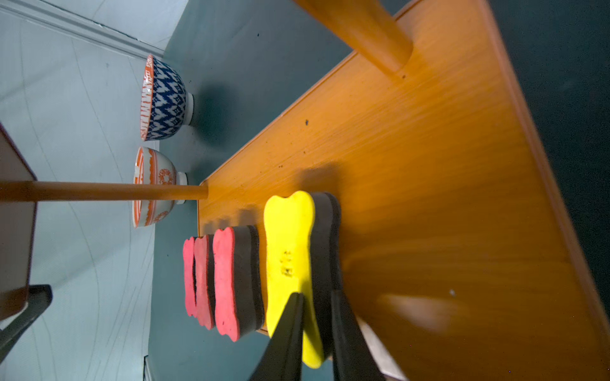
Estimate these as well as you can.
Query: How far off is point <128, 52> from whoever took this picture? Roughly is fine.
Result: 52 cm
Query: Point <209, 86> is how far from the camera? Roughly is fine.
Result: 29 cm
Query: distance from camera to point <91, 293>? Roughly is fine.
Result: 47 cm
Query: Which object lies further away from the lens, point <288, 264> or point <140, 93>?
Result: point <140, 93>
